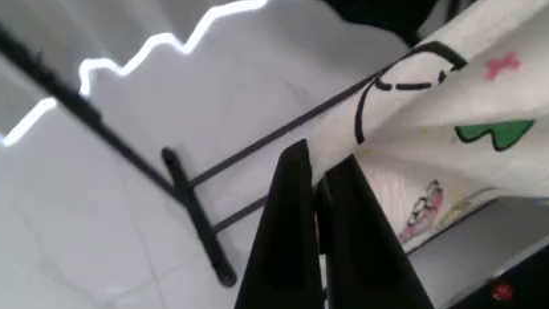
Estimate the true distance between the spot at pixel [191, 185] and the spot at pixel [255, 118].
They're about 9.6 in apart.

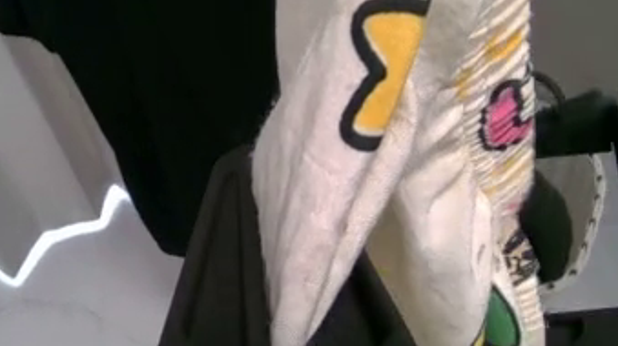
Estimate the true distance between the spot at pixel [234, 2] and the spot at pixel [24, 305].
They're about 39.7 in apart.

